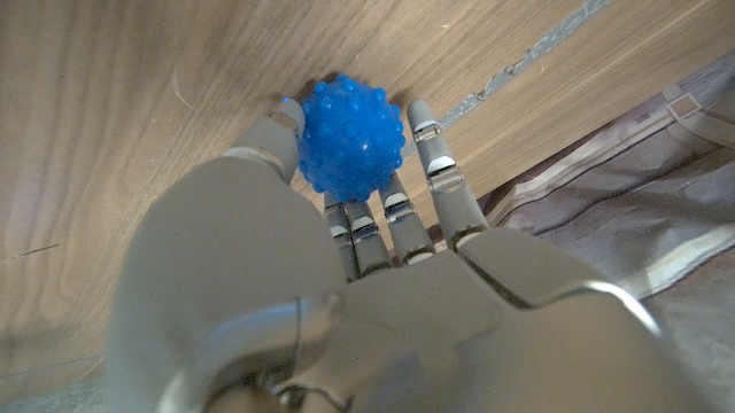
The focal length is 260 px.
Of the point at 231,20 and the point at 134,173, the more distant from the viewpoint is the point at 134,173.
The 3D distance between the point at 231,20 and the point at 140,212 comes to 0.144 m.
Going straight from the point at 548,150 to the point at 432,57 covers 0.307 m.
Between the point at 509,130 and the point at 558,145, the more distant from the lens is the point at 558,145.
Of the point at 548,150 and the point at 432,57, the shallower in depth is the point at 432,57.
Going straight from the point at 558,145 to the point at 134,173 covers 0.463 m.
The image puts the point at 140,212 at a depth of 0.177 m.
